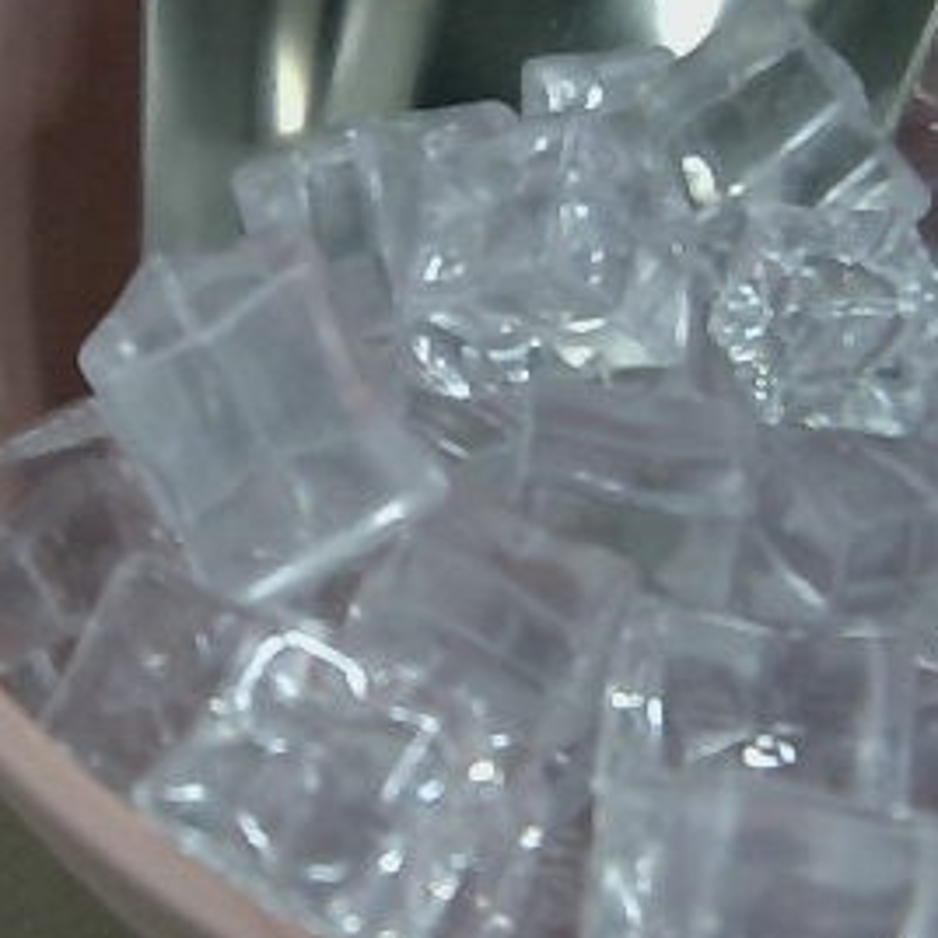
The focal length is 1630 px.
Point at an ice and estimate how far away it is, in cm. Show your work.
Pixel: (274, 460)
Edges: (144, 469), (347, 351)
Apparent size = sqrt((347 - 144)^2 + (469 - 351)^2) = 235 px
Physical size: about 2.1 cm
Depth = focal length * physical size / apparent size = 1630 * 2.1 / 235 = 14.6 cm
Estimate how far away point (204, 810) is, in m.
0.13
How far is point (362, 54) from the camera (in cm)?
19.8
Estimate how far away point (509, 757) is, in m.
0.13
